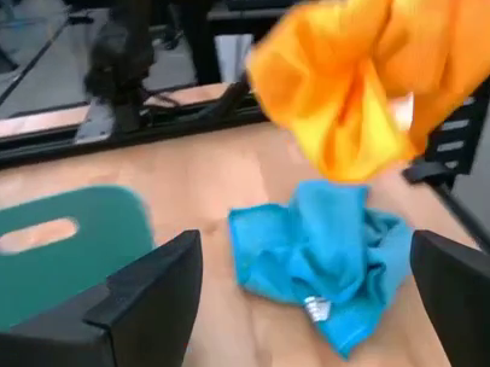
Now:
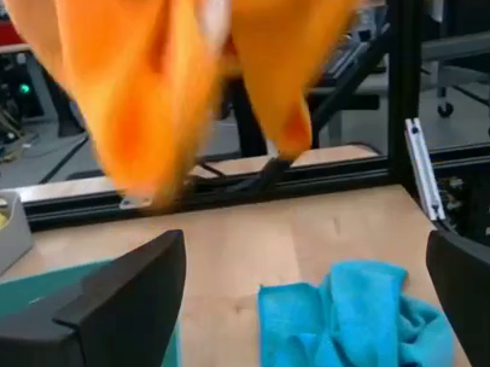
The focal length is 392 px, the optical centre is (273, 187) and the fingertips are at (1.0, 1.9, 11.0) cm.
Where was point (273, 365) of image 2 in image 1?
[248, 278]
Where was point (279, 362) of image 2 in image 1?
[254, 275]
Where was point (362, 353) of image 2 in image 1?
[331, 259]
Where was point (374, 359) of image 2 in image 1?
[342, 263]
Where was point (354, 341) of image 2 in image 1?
[322, 250]
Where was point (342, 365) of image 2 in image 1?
[312, 271]
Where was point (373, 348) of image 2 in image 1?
[341, 254]
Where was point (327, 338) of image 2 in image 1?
[297, 250]
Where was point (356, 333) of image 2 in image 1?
[324, 243]
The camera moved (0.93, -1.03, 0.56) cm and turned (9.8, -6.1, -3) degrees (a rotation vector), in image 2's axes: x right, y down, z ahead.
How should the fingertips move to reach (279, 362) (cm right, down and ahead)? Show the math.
In image 1: (254, 275)
Lens distortion: small, but the parallax is too slight for a reliable depth
Estimated depth ≈ 33.5 cm
Right of the camera = (x - centre x) · depth / focal length = (279 - 273) · 33.5 / 392 = 0.5 cm
Down from the camera = (y - centre y) · depth / focal length = (362 - 187) · 33.5 / 392 = 15.0 cm
From the fingertips = (right, down, depth) - fingertips = (0.5, 15.0, 33.5) - (1.0, 1.9, 11.0) = (-0.5, 13.1, 22.5) cm
Between the fingers? no
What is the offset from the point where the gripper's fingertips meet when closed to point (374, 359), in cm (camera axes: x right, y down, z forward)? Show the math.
In image 1: (342, 263)
Lens distortion: small, but the parallax is too slight for a reliable depth
Estimated depth ≈ 29.9 cm
Right of the camera = (x - centre x) · depth / focal length = (374 - 273) · 29.9 / 392 = 7.7 cm
Down from the camera = (y - centre y) · depth / focal length = (359 - 187) · 29.9 / 392 = 13.1 cm
From the fingertips = (right, down, depth) - fingertips = (7.7, 13.1, 29.9) - (1.0, 1.9, 11.0) = (6.7, 11.2, 18.9) cm
Between the fingers? no
